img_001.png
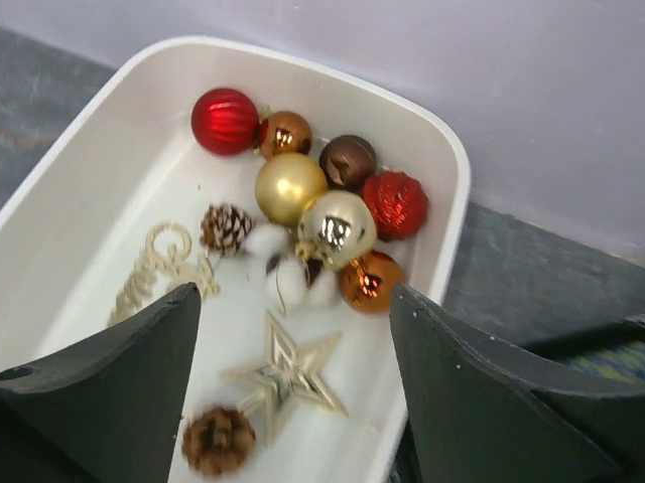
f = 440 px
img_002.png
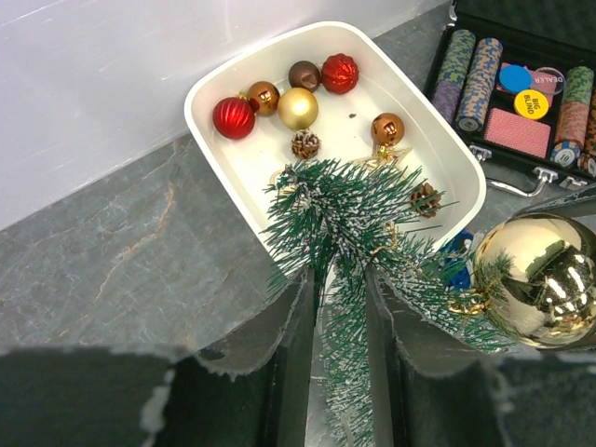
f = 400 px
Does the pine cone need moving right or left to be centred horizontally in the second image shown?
left
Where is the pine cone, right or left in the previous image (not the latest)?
left
